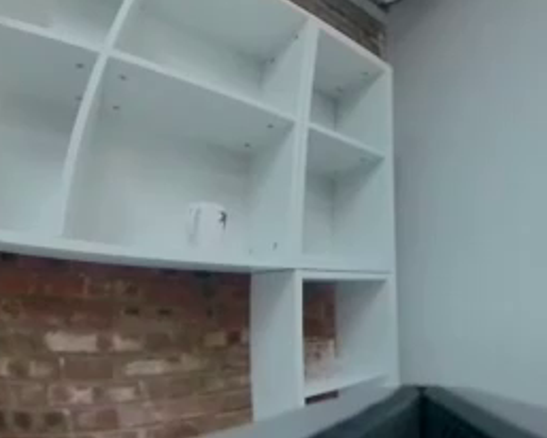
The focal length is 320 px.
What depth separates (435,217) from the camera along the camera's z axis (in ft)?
3.420

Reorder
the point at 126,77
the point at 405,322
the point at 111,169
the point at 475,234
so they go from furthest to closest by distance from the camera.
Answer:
the point at 405,322 → the point at 475,234 → the point at 111,169 → the point at 126,77

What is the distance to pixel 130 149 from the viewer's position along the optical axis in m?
0.803

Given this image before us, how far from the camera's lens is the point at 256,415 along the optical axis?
75.1 cm

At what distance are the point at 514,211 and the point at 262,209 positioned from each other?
0.722 meters

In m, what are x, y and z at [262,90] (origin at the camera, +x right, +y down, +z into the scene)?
(-0.044, -0.366, 0.936)

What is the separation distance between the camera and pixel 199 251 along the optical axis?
60.4cm

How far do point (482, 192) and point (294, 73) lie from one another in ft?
2.231

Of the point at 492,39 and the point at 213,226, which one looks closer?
the point at 213,226

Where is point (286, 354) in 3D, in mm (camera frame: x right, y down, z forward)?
(15, 281, 666)

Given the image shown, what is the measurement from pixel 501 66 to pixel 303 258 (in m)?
0.936

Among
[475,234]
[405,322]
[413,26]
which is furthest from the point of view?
[413,26]

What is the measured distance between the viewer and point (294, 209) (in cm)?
68.8

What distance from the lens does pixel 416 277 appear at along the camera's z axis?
108.8 centimetres

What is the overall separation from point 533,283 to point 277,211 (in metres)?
0.728

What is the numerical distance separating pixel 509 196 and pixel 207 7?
100.7 centimetres

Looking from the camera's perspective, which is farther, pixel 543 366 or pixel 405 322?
pixel 405 322

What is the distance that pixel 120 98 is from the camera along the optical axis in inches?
26.89

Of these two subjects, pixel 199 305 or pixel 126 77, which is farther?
pixel 199 305

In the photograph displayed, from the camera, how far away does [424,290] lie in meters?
1.046

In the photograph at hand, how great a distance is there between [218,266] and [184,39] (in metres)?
0.640

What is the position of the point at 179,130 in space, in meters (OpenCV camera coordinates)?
(-0.229, -0.207, 0.810)

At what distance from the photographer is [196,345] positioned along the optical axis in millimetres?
861
